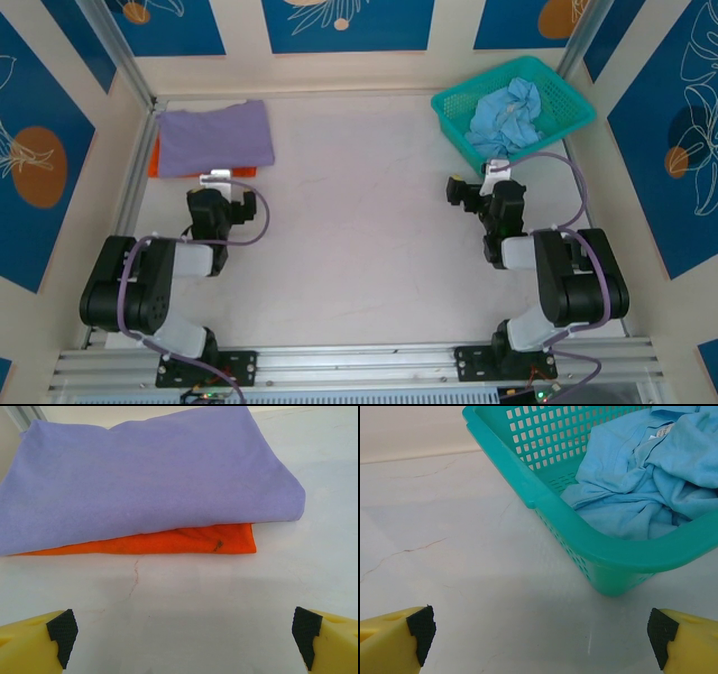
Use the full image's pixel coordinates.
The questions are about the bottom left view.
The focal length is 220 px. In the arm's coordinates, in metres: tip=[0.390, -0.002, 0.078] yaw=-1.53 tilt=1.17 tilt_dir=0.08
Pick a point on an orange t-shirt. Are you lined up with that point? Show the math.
Orange t-shirt: pixel (168, 542)
Going straight down, the gripper lands at: (192, 657)
Offset right in the image ≈ -0.017 m
Offset up in the image ≈ 0.088 m
Image right, in the arm's axes = (cos(yaw), sin(yaw)) = (cos(-1.53), sin(-1.53)) = (0.041, -0.999)
Image up, in the arm's axes = (-sin(yaw), cos(yaw)) = (0.999, 0.041)
Move = offset right × image right + offset up × image up = -0.017 × (0.041, -0.999) + 0.088 × (0.999, 0.041) = (0.087, 0.021) m
New position = tip + move = (0.390, -0.002) + (0.087, 0.021) = (0.477, 0.019) m
Distance to move = √(0.087² + 0.021²) = 0.089 m
Lined up (within 0.02 m)? 0.089 ≥ 0.02, so no
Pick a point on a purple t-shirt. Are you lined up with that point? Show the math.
Purple t-shirt: pixel (151, 478)
Going straight down, the gripper lands at: (192, 657)
Offset right in the image ≈ -0.032 m
Offset up in the image ≈ 0.149 m
Image right, in the arm's axes = (cos(yaw), sin(yaw)) = (cos(-1.53), sin(-1.53)) = (0.041, -0.999)
Image up, in the arm's axes = (-sin(yaw), cos(yaw)) = (0.999, 0.041)
Move = offset right × image right + offset up × image up = -0.032 × (0.041, -0.999) + 0.149 × (0.999, 0.041) = (0.148, 0.038) m
New position = tip + move = (0.390, -0.002) + (0.148, 0.038) = (0.538, 0.036) m
Distance to move = √(0.148² + 0.038²) = 0.153 m
Lined up (within 0.02 m)? 0.153 ≥ 0.02, so no
